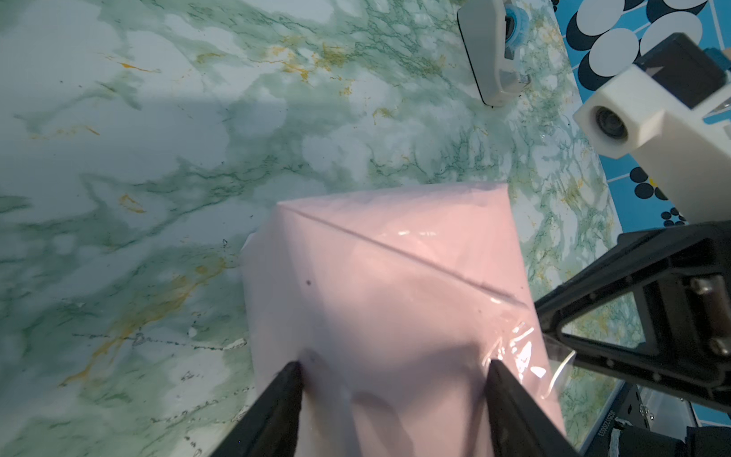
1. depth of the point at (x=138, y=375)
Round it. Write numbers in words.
Six inches.
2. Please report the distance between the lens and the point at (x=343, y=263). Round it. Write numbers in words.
Three inches.
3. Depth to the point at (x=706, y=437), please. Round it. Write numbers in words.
Twelve inches.
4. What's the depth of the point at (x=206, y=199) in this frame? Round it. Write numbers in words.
Seven inches.
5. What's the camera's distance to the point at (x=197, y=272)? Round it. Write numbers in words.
Seven inches.
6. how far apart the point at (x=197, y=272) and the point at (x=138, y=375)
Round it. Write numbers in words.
Two inches.
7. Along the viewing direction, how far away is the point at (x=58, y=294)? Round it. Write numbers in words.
Six inches.
